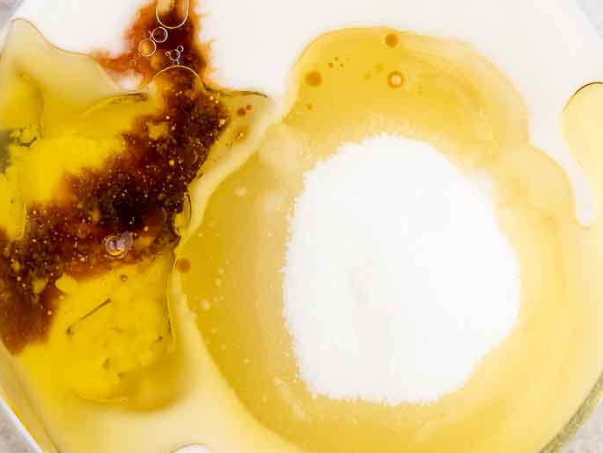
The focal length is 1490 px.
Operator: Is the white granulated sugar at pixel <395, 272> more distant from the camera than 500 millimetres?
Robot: No.
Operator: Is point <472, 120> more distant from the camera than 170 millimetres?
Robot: Yes.
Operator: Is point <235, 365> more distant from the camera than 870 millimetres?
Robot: No.
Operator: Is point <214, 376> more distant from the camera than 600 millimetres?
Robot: No.
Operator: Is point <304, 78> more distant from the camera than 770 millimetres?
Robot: No.
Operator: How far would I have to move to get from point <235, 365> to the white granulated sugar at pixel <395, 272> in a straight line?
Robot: 47 millimetres.
